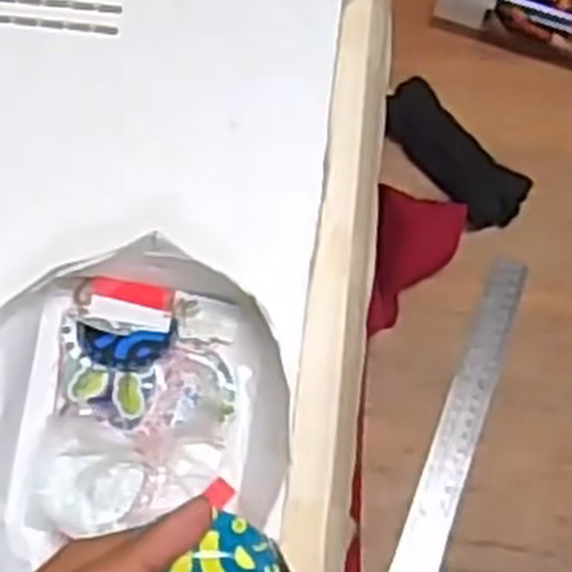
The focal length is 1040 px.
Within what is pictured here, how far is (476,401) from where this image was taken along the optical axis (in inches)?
29.22

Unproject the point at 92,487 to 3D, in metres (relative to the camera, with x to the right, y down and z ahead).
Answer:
(-0.100, 0.104, 0.531)

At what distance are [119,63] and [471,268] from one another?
0.312 m

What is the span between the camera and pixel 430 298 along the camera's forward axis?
78.4 cm

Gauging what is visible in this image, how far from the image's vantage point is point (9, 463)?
1.711 feet

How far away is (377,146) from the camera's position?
634 mm

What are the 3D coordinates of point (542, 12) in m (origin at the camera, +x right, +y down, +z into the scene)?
(0.195, -0.209, 0.811)

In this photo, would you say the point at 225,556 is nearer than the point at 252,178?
Yes

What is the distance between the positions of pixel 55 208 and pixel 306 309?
0.517 ft

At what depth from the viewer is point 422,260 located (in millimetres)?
750

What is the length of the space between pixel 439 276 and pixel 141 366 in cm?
31.3

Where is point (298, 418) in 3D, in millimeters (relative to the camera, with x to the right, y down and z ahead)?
(7, 71, 563)

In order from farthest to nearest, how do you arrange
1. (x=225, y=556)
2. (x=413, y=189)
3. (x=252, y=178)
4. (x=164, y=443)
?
(x=413, y=189) → (x=252, y=178) → (x=164, y=443) → (x=225, y=556)

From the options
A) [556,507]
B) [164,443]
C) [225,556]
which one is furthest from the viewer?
[556,507]

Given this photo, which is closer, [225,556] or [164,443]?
[225,556]

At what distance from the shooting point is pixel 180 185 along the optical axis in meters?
0.603

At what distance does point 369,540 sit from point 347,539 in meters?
0.155

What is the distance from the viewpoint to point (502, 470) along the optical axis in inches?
28.83

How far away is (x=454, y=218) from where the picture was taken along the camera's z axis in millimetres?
762

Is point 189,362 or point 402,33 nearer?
point 189,362

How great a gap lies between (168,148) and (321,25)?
0.407 ft

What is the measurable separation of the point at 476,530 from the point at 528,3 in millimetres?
397

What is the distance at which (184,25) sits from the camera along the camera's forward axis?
638 millimetres
